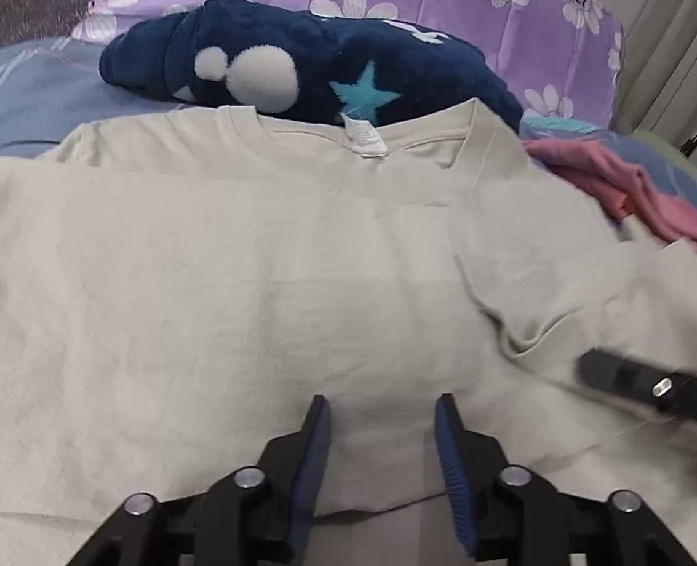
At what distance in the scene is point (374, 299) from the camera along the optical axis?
15.3cm

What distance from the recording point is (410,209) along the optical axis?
0.201m

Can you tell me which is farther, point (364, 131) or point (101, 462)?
point (364, 131)

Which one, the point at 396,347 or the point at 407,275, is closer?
the point at 396,347

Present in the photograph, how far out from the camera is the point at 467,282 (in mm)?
171

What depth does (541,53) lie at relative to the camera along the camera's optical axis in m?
0.816

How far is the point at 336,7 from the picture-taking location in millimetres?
664

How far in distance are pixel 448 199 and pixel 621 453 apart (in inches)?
6.59

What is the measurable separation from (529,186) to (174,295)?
26.4 centimetres

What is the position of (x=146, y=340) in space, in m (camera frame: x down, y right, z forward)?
(0.018, -0.069, 0.114)

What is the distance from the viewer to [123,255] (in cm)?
13.5

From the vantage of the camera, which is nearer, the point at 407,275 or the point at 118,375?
the point at 118,375

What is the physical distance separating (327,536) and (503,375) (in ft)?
0.309

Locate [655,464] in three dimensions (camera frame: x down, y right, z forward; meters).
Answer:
(0.090, 0.153, 0.127)

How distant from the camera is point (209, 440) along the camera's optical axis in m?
0.099

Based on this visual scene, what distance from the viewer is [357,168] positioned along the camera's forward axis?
8.73 inches

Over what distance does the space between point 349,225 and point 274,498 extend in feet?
0.440

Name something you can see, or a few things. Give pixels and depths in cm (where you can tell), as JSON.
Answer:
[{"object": "blue bed", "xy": [20, 88]}, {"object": "pink garment", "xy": [634, 187], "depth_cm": 27.1}, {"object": "beige T-shirt", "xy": [192, 292], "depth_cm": 13.3}, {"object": "navy star-patterned fleece", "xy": [302, 70], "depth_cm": 25.1}]
